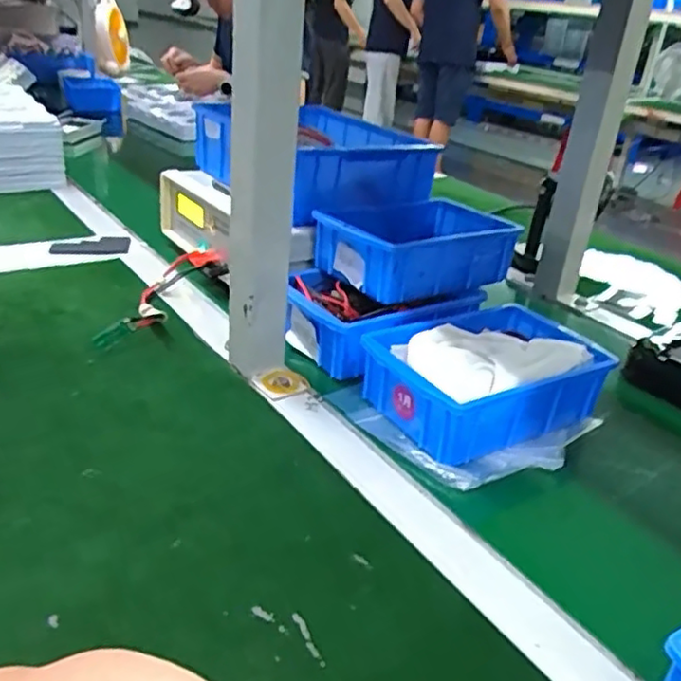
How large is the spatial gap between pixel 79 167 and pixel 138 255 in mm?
705

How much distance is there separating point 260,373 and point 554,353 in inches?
10.46

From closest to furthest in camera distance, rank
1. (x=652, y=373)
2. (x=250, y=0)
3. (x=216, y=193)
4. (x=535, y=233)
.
(x=250, y=0), (x=652, y=373), (x=216, y=193), (x=535, y=233)

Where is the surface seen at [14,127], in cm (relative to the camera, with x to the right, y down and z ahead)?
(-48.2, -31.5, 97.9)

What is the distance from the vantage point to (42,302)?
0.715m

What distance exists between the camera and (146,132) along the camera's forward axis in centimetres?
145.2

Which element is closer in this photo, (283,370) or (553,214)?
(283,370)

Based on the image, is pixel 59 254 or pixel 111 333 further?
pixel 59 254

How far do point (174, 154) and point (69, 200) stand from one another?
492 mm

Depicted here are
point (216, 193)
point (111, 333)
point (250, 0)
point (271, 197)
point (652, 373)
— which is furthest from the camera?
point (216, 193)

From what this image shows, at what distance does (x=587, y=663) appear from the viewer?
1.270ft

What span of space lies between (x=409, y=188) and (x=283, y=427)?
337 millimetres

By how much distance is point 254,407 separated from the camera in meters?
0.586

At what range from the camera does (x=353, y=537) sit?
44.9cm

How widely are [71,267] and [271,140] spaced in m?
0.427

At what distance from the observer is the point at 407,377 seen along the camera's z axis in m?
0.527

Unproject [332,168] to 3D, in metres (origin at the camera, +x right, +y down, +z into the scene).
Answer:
(-0.008, -0.180, 0.690)

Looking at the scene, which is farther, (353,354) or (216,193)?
(216,193)

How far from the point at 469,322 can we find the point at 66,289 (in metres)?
0.438

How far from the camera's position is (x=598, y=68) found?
738 millimetres

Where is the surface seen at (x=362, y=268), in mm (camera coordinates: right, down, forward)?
(22, -69, 639)

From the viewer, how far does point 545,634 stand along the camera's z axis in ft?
1.310

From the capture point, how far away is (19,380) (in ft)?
1.927
